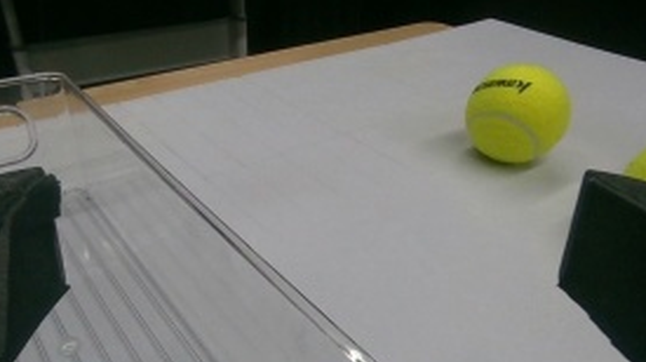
If the tennis ball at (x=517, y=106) slid sideways at a constant speed, which way, right or left, would get it out of the photo sooner?
A. right
B. left
A

If this photo were flipped top-to-bottom, on which side of centre would the tennis ball be: right or left?
A. right
B. left
A

